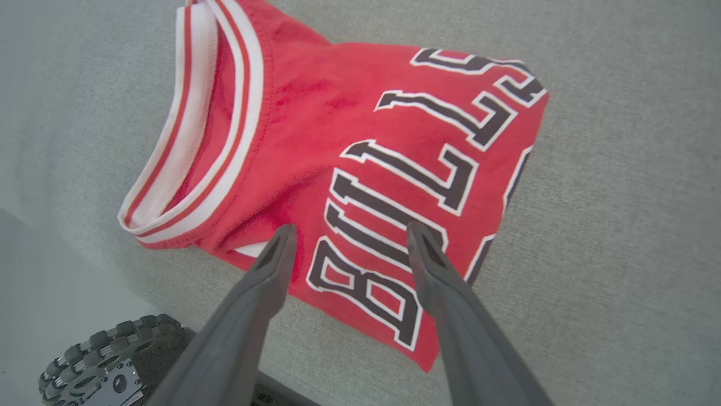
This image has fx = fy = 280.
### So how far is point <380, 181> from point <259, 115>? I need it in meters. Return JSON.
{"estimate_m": 0.072}

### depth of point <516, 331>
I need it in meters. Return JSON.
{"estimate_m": 0.144}

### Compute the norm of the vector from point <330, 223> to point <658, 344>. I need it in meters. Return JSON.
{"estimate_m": 0.176}

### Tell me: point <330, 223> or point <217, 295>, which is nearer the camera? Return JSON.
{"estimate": "point <330, 223>"}

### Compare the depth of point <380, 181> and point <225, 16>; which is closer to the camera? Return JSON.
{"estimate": "point <380, 181>"}

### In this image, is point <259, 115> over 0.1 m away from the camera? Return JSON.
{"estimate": true}

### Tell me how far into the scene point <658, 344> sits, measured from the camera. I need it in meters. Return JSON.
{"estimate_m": 0.130}

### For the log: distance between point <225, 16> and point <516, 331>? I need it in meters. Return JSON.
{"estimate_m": 0.235}

